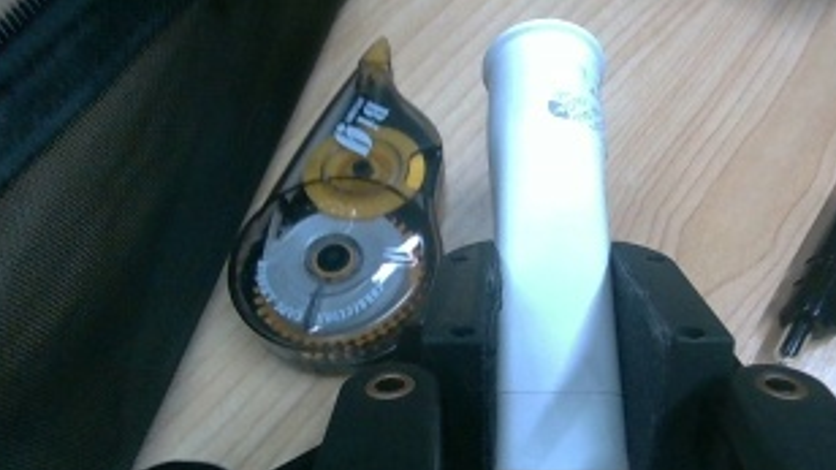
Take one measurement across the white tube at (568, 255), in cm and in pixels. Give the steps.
Actual size ≈ 2.0 cm
Edge pixels: (498, 257), (610, 254)
Size in the image = √((610 − 498)² + (257 − 254)²) = 112 px
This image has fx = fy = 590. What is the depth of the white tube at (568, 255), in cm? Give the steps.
Distance from the camera = focal length × actual size ÷ size in the image = 590 × 2.0 ÷ 112 = 10.5 cm
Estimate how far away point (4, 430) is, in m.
0.093
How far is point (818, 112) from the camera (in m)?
0.178
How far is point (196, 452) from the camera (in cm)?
12.8
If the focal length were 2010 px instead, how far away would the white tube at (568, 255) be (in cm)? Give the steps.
Distance from the camera = focal length × actual size ÷ size in the image = 2010 × 2.0 ÷ 112 = 35.9 cm
